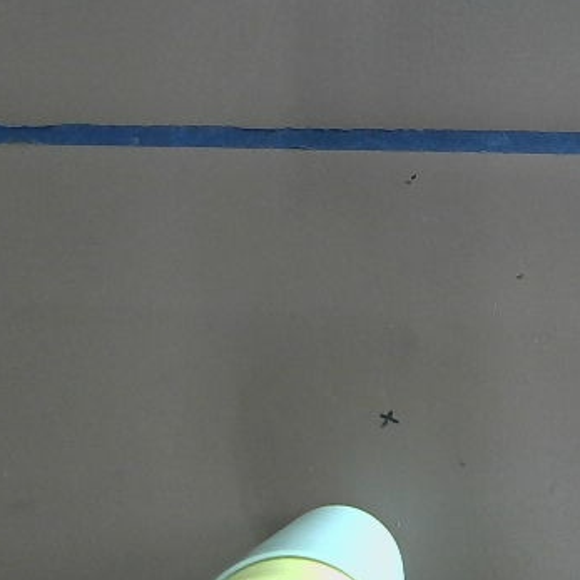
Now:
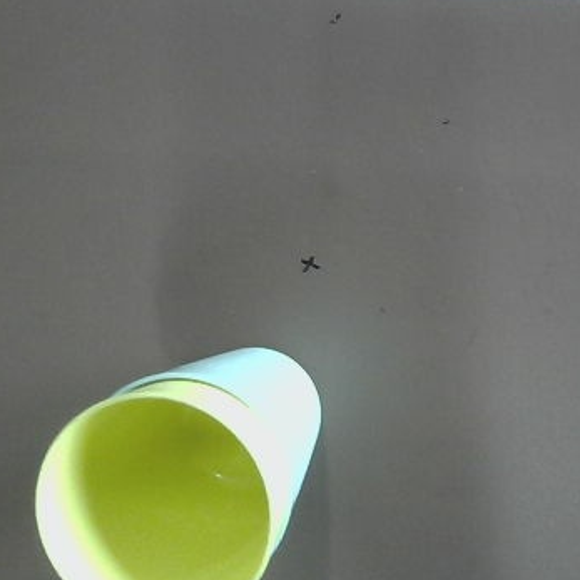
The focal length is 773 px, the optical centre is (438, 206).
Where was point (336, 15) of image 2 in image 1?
[412, 177]
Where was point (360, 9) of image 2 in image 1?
[435, 170]
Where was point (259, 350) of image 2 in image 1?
[341, 508]
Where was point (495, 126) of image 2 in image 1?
[568, 279]
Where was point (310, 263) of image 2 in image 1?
[388, 417]
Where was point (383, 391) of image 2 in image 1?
[464, 548]
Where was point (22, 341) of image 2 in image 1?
[95, 502]
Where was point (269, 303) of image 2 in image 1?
[348, 458]
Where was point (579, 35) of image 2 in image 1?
out of view
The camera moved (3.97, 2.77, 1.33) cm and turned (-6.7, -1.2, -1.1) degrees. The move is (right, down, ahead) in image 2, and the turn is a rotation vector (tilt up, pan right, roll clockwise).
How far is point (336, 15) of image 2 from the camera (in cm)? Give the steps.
Match in image 1: (412, 177)
Lens distortion: small
With the camera's turn undone = (412, 177) rotated by (6.7, 1.2, 1.1) degrees = (429, 85)
Disparity in x = 429 − 336 = 93 px
Pixels from centre = 429 − 438 = -9 px
Depth = (focal length × move right − pixels from centre × move ahead) ÷ disparity = (773 × 3.97 − (-9) × 1.33) ÷ 93 = (3068.81 − (-11.97)) ÷ 93 = 3080.78 ÷ 93 = 33.1 cm
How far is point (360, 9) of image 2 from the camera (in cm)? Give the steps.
Match in image 1: (435, 170)
Lens distortion: small
With the camera's turn undone = (435, 170) rotated by (6.7, 1.2, 1.1) degrees = (453, 79)
Disparity in x = 453 − 360 = 93 px
Pixels from centre = 453 − 438 = 15 px
Depth = (focal length × move right − pixels from centre × move ahead) ÷ disparity = (773 × 3.97 − 15 × 1.33) ÷ 93 = (3068.81 − 19.95) ÷ 93 = 3048.86 ÷ 93 = 32.8 cm
